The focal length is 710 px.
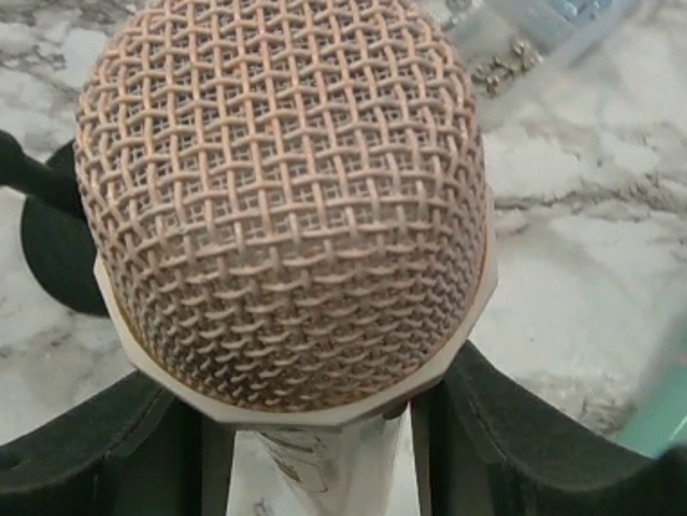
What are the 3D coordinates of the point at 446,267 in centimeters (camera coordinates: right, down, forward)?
(1.0, 0.1, 7.2)

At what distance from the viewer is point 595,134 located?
39.3 centimetres

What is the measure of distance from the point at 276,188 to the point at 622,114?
37.7 cm

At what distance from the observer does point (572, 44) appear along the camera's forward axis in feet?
1.308

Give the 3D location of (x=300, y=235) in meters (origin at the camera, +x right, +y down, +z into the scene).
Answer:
(-0.004, -0.002, 0.063)

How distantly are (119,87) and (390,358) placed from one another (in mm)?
38

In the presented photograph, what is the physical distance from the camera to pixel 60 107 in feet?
1.440

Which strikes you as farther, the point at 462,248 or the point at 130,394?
the point at 130,394

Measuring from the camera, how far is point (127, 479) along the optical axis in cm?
7.2

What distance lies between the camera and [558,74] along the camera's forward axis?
405mm

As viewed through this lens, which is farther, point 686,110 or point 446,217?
point 686,110

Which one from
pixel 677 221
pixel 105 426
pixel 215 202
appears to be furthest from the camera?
pixel 677 221

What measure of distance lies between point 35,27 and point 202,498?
0.439 metres

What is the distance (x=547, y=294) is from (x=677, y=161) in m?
0.106

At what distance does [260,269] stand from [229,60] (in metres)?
0.021

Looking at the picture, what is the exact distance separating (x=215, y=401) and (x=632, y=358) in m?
0.327

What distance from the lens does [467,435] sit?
0.083 metres

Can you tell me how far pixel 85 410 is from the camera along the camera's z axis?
94 mm

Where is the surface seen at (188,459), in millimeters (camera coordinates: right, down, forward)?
(-20, 26, 94)

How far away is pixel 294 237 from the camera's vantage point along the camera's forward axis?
63mm

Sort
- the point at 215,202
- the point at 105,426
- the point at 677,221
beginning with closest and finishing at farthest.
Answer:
the point at 215,202 → the point at 105,426 → the point at 677,221

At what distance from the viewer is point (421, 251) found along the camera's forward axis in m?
0.068
